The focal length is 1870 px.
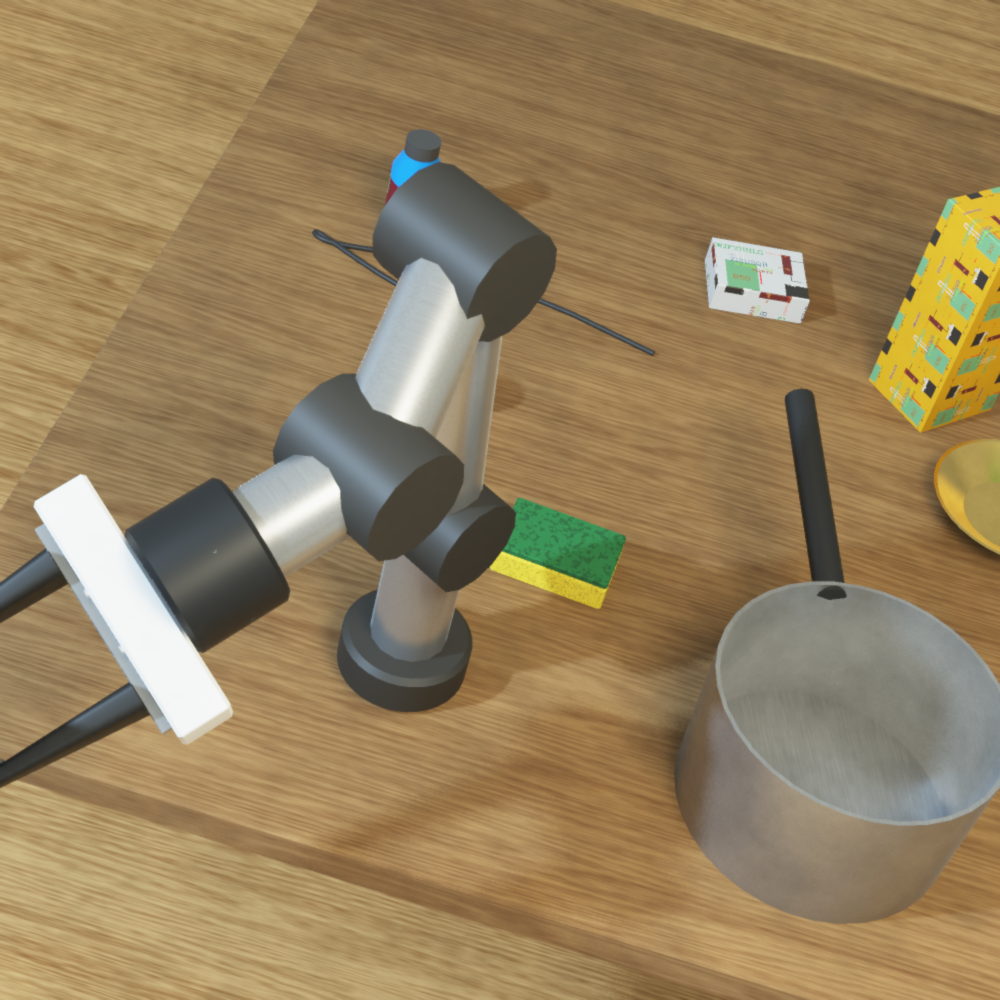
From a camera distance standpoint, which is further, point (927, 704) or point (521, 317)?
point (927, 704)

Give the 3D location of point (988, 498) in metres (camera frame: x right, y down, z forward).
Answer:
(0.403, -0.001, 1.545)

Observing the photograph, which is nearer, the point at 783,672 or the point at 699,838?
the point at 699,838

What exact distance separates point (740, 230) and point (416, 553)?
0.708 meters

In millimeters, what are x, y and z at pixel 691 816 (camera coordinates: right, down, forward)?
(127, 210, 1242)

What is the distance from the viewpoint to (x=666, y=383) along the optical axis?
157.6 centimetres

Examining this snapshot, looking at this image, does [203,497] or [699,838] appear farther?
[699,838]

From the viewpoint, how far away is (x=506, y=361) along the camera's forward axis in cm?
155.6

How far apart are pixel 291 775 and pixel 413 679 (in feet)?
0.338

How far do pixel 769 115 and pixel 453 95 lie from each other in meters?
0.332

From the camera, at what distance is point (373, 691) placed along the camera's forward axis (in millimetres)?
1260

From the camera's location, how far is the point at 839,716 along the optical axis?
134.2cm

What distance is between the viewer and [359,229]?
164.4 cm

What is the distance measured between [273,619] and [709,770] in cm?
32.4

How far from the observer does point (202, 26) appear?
346.9cm

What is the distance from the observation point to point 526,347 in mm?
1574

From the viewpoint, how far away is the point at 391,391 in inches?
38.23

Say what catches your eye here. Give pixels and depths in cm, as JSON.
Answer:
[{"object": "sponge", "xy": [560, 553], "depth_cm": 136.9}]
